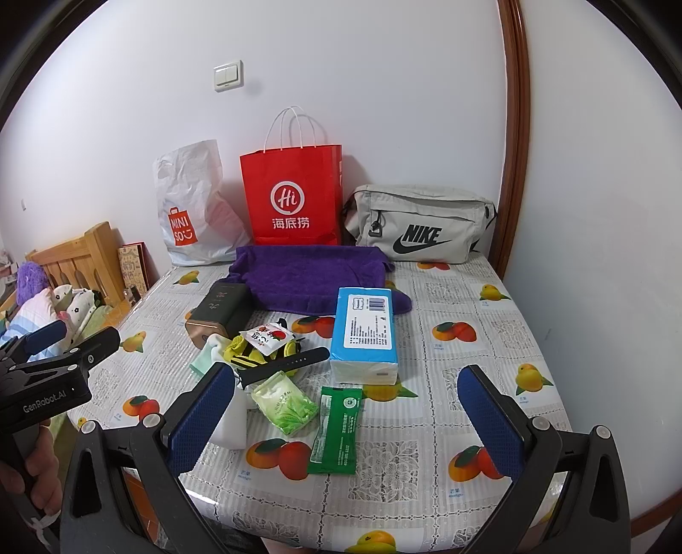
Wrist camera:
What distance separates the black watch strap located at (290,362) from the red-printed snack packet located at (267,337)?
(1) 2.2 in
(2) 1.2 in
1
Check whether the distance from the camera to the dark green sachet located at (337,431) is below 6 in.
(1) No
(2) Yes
1
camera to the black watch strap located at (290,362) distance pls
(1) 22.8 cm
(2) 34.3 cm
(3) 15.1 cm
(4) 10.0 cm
2
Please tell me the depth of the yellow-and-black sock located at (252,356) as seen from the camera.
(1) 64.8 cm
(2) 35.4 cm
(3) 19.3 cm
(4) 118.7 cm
2
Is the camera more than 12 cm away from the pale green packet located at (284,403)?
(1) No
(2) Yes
2
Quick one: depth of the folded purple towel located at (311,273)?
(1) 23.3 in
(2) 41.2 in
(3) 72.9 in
1
